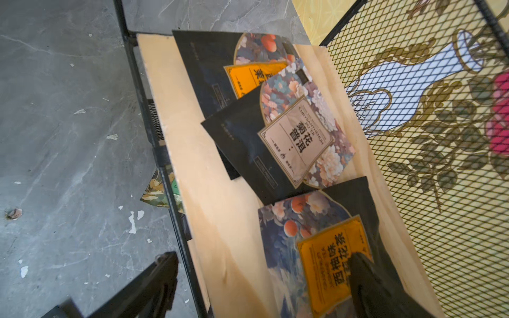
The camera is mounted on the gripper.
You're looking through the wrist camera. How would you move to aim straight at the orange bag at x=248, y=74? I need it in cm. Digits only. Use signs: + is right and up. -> -0.9, 8.3
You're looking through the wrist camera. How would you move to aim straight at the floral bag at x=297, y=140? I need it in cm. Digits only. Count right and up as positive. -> 2.3, 4.8
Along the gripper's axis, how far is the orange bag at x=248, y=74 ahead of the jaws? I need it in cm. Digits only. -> 5.8
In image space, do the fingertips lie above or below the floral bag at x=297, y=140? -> below
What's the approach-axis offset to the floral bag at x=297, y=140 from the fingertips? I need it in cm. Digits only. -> 4.3
